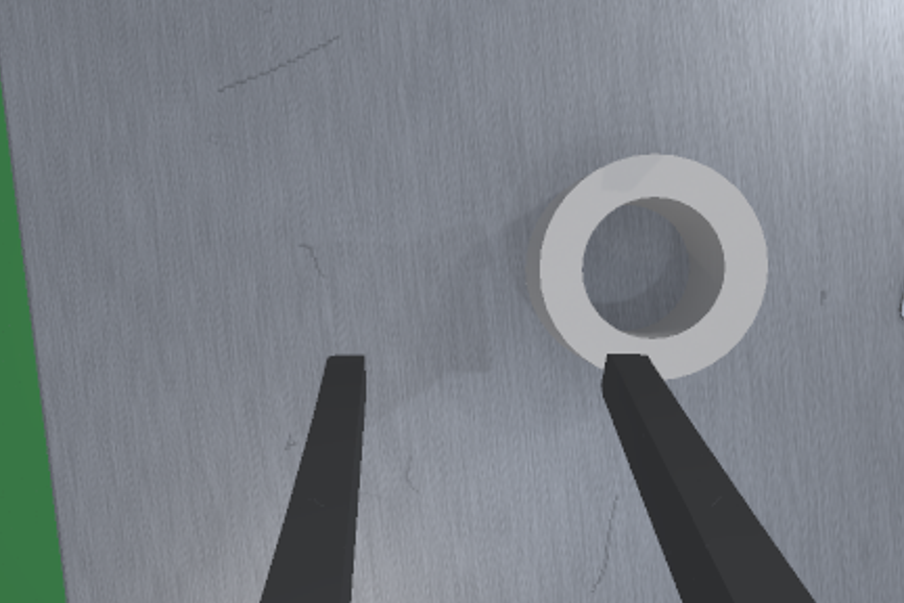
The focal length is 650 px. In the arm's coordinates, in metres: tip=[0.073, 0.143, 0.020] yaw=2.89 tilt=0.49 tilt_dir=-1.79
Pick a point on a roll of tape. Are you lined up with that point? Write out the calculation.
Roll of tape: pixel (706, 237)
Where the gripper would land: (459, 333)
Error right in the picture ≈ 0.056 m
Error up in the picture ≈ 0.024 m
Picture right, in the arm's axes = (cos(yaw), sin(yaw)) = (cos(2.89), sin(2.89)) = (-0.969, 0.249)
Picture up, in the arm's axes = (-sin(yaw), cos(yaw)) = (-0.249, -0.969)
Move = error right * picture right + error up * picture up = 0.056 * (-0.969, 0.249) + 0.024 * (-0.249, -0.969) = (-0.060, -0.009) m
New position = tip + move = (0.073, 0.143) + (-0.060, -0.009) = (0.013, 0.134) m
Length of the move = sqrt((-0.060)^2 + (-0.009)^2) = 0.061 m
Lined up (within 0.02 m)? 0.061 >= 0.02, so no
